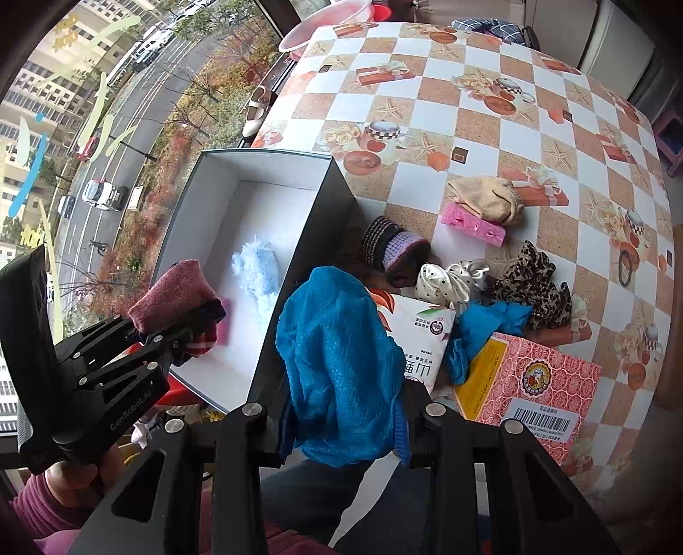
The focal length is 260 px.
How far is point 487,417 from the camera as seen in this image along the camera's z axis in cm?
13.2

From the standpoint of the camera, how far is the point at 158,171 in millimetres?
2167

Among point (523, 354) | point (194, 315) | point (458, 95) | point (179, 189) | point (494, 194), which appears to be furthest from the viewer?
point (179, 189)

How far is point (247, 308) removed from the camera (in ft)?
1.139

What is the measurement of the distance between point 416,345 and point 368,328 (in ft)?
0.483

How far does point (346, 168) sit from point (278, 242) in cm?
13.7

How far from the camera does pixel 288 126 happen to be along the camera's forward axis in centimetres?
36.5

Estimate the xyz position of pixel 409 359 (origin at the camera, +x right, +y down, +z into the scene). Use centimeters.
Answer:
(5.8, 6.0, 22.5)

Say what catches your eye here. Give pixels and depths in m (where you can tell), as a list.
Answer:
- pink sponge (472, 224): 0.238 m
- beige cloth (487, 199): 0.241 m
- purple knitted sock (395, 250): 0.255 m
- spotted scrunchie (453, 280): 0.226 m
- leopard scrunchie (534, 282): 0.235 m
- black hair tie (626, 267)

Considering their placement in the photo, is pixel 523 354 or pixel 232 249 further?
pixel 232 249

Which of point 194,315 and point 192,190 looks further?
point 192,190

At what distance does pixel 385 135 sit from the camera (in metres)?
0.319

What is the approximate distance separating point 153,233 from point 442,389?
107.94 inches

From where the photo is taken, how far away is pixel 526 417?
120mm

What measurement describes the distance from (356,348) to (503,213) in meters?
0.237

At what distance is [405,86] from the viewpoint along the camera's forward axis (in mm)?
316

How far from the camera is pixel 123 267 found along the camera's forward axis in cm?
218.6

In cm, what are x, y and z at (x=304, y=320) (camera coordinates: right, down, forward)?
(-1.4, 1.0, 9.4)
